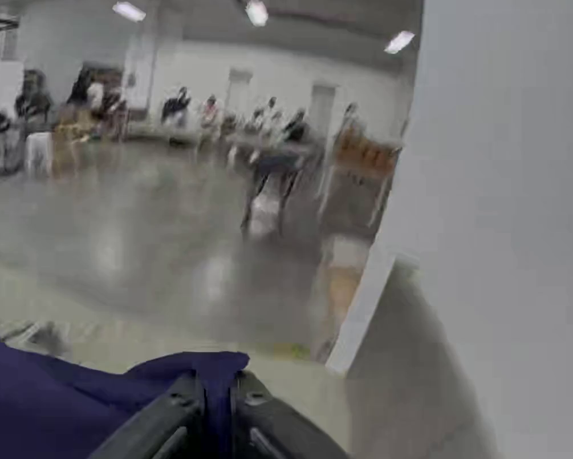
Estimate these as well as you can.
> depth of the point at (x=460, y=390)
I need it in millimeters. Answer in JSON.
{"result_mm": 421}
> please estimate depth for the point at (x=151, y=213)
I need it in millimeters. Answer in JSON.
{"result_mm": 3257}
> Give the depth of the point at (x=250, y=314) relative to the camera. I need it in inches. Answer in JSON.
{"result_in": 81.6}
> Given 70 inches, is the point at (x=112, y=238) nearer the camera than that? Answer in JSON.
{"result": false}
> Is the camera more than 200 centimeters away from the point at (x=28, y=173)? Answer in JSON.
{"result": true}
